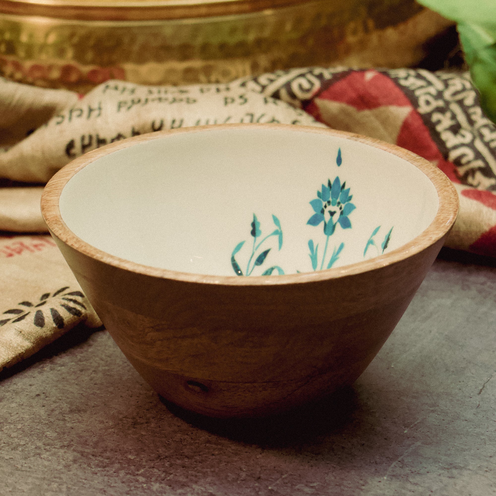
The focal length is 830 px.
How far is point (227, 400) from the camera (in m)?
0.444
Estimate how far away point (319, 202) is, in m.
0.578
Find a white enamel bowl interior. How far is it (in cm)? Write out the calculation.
Pixel: (238, 186)
Edge pixels: (59, 203), (437, 198)
Size in pixels = √((437 - 59)² + (203 - 198)²) = 378 px
Actual size ≈ 25.9 cm
Depth = focal length · actual size / size in pixels = 830 · 25.9 / 378 = 56.9 cm
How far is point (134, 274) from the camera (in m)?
0.397
